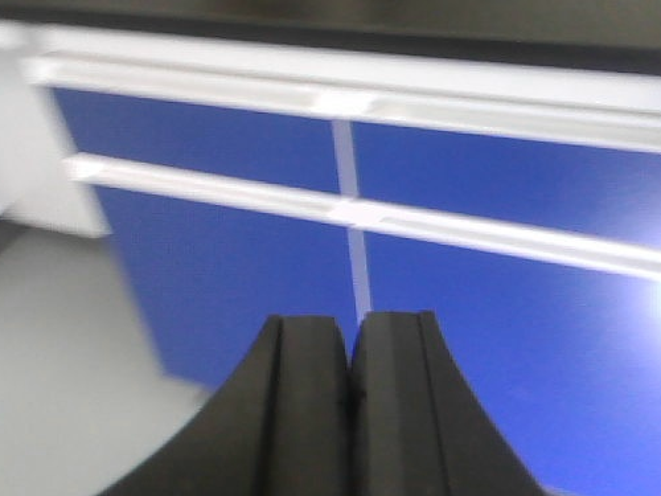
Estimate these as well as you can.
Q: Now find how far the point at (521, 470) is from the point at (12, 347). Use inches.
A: It's about 56.9 inches.
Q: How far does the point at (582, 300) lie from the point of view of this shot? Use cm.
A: 67.8 centimetres, roughly.
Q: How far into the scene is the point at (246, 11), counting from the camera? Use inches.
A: 24.7 inches from the camera.
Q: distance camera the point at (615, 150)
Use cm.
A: That's 55.0 centimetres.
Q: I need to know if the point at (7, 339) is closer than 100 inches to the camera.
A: Yes
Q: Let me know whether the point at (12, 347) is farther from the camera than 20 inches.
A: Yes
